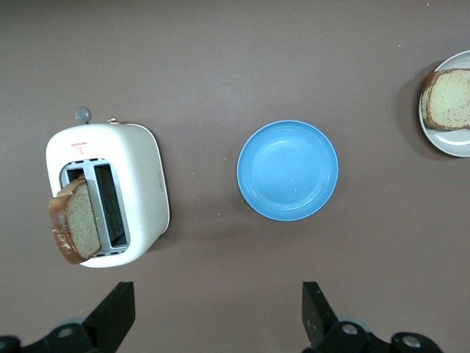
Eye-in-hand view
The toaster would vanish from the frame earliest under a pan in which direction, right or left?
Right.

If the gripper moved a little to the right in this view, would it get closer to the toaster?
No.

